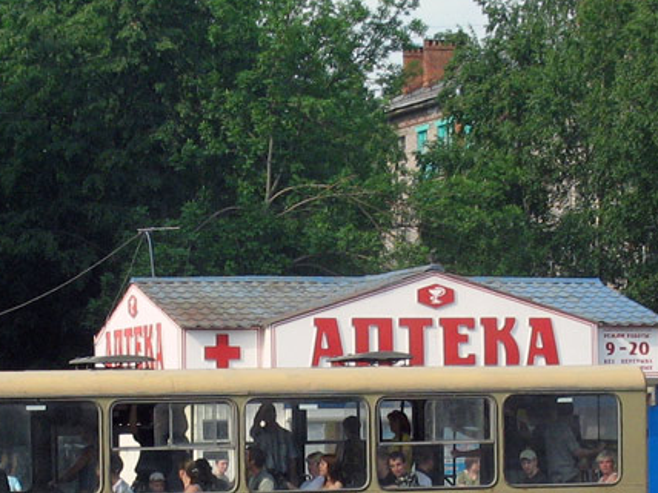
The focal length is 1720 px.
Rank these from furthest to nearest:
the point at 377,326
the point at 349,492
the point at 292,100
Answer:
the point at 292,100, the point at 377,326, the point at 349,492

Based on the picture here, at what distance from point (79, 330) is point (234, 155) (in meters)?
6.65

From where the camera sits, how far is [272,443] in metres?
14.1

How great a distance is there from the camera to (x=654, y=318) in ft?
86.1

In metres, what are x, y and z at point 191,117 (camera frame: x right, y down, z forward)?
(-3.84, -3.59, 47.97)

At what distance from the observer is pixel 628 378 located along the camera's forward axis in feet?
50.0

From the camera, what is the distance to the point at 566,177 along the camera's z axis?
5190cm

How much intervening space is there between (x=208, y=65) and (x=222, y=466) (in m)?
35.4

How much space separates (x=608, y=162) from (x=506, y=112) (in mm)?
4729

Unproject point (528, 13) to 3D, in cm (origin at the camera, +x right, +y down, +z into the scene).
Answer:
(596, -700, 5266)

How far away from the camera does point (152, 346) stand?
1009 inches

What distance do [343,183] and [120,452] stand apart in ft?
113

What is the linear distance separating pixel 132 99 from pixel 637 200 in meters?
14.4

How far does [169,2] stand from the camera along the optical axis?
4732 cm

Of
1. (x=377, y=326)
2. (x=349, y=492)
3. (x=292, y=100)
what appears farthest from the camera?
(x=292, y=100)

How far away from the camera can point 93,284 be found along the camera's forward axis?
158 ft

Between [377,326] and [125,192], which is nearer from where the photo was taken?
[377,326]

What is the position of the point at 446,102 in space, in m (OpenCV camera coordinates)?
(3.57, -4.39, 53.12)

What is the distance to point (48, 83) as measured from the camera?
47.1 meters

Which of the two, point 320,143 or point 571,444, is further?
point 320,143

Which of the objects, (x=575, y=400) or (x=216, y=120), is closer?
(x=575, y=400)

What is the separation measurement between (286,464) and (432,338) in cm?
1134

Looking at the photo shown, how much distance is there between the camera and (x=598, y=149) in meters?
48.4
